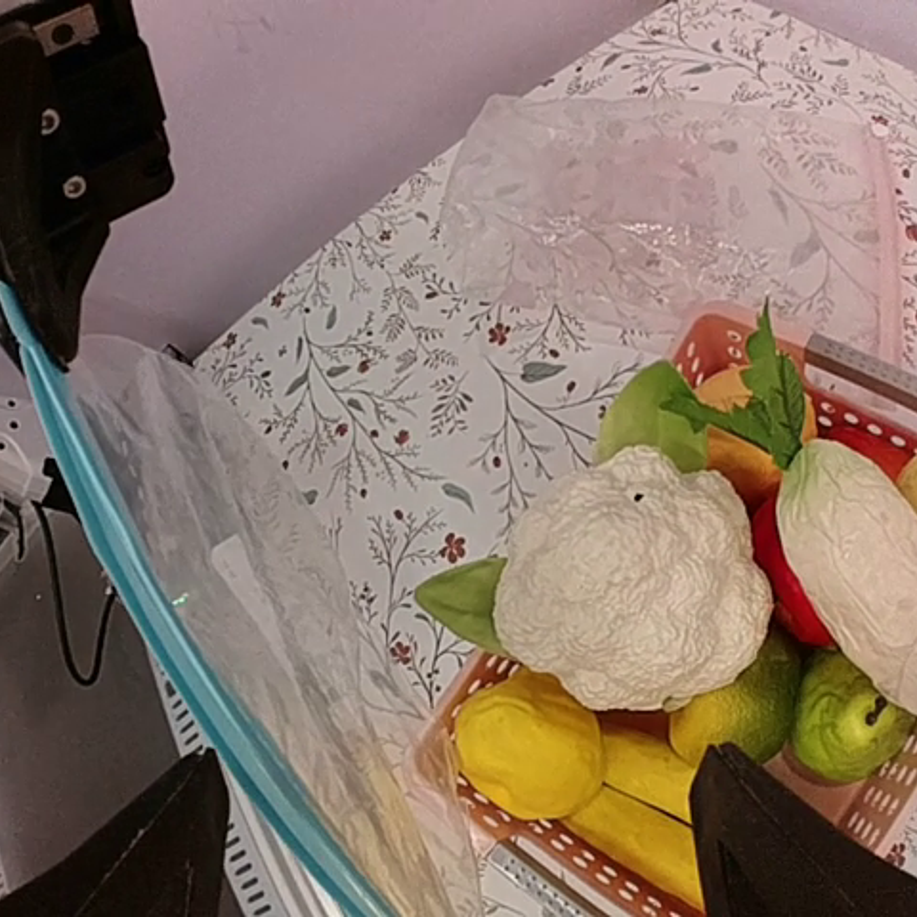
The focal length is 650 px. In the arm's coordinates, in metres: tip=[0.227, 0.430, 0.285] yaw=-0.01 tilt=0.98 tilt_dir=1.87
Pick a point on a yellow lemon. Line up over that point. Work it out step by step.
Yellow lemon: pixel (530, 744)
Spot straight below the gripper: (660, 759)
Error right in the image: about -0.047 m
Error up in the image: about 0.012 m
Image right, in the arm's axes = (cos(yaw), sin(yaw)) = (cos(-0.01), sin(-0.01)) = (1.000, -0.010)
Image up, in the arm's axes = (-sin(yaw), cos(yaw)) = (0.010, 1.000)
Move = error right * image right + error up * image up = -0.047 * (1.000, -0.010) + 0.012 * (0.010, 1.000) = (-0.047, 0.012) m
Goal = tip + move = (0.227, 0.430) + (-0.047, 0.012) = (0.180, 0.442) m
Length of the move = sqrt((-0.047)^2 + 0.012^2) = 0.049 m
Already lined up (within 0.02 m)? 0.049 >= 0.02, so no
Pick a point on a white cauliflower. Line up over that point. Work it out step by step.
White cauliflower: pixel (635, 600)
Spot straight below the gripper: (660, 759)
Error right in the image: about 0.010 m, after correcting for the viewing angle (in raw pixels, the point is left of the landing spot)
Error up in the image: about 0.059 m
Image right, in the arm's axes = (cos(yaw), sin(yaw)) = (cos(-0.01), sin(-0.01)) = (1.000, -0.010)
Image up, in the arm's axes = (-sin(yaw), cos(yaw)) = (0.010, 1.000)
Move = error right * image right + error up * image up = 0.010 * (1.000, -0.010) + 0.059 * (0.010, 1.000) = (0.011, 0.059) m
Goal = tip + move = (0.227, 0.430) + (0.011, 0.059) = (0.238, 0.489) m
Length of the move = sqrt(0.011^2 + 0.059^2) = 0.060 m
Already lined up (within 0.02 m)? 0.060 >= 0.02, so no
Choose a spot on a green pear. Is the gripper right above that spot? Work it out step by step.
Green pear: pixel (849, 730)
Spot straight below the gripper: (660, 759)
Error right in the image: about 0.088 m
Error up in the image: about 0.000 m
Image right, in the arm's axes = (cos(yaw), sin(yaw)) = (cos(-0.01), sin(-0.01)) = (1.000, -0.010)
Image up, in the arm's axes = (-sin(yaw), cos(yaw)) = (0.010, 1.000)
Move = error right * image right + error up * image up = 0.088 * (1.000, -0.010) + 0.000 * (0.010, 1.000) = (0.088, -0.001) m
Goal = tip + move = (0.227, 0.430) + (0.088, -0.001) = (0.315, 0.429) m
Length of the move = sqrt(0.088^2 + (-0.001)^2) = 0.088 m
Lined up (within 0.02 m)? 0.088 >= 0.02, so no
